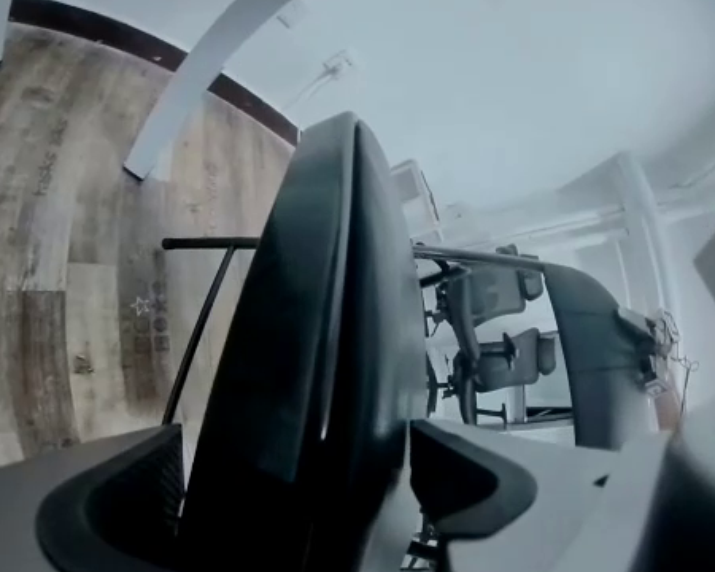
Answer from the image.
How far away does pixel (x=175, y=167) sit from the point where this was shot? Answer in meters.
0.446 m
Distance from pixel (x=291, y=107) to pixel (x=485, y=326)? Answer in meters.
2.045 m
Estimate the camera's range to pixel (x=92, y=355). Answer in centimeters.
22.6 cm
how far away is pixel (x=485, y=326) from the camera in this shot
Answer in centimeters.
199.3 cm
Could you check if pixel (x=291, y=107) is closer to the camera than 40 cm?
No
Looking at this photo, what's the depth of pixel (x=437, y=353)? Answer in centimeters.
218.0 cm
